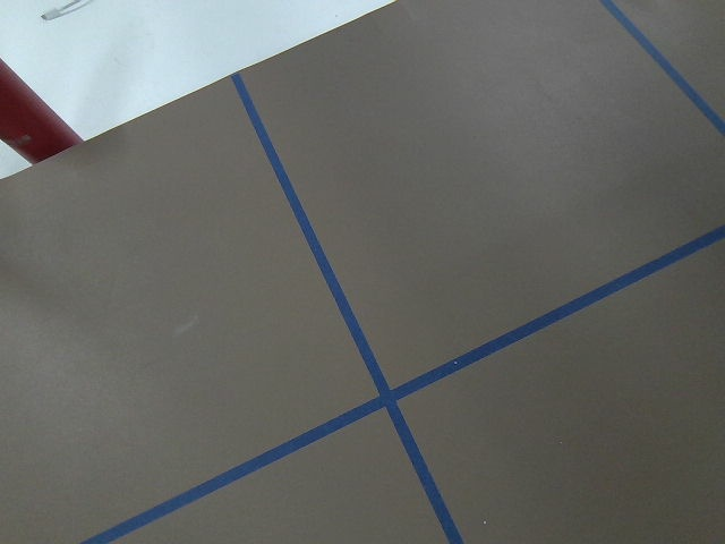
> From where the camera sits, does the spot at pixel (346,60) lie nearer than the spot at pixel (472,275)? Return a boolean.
False
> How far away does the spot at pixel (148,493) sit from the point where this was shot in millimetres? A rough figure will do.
The distance between the camera and the spot at pixel (148,493) comes out to 446 mm.
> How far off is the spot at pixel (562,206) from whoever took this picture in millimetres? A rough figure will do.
Looking through the camera, the spot at pixel (562,206) is about 493 mm away.
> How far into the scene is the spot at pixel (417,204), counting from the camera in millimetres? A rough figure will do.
Seen from the camera, the spot at pixel (417,204) lies at a depth of 510 mm.
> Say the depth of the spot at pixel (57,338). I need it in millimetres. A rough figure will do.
Along the camera's viewing axis, the spot at pixel (57,338) is 504 mm out.
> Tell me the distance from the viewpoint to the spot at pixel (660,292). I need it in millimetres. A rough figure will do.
In camera coordinates, the spot at pixel (660,292) has a depth of 455 mm.
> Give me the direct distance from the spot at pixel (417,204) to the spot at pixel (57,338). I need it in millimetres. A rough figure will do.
Measured in 3D, the distance from the spot at pixel (417,204) to the spot at pixel (57,338) is 370 mm.
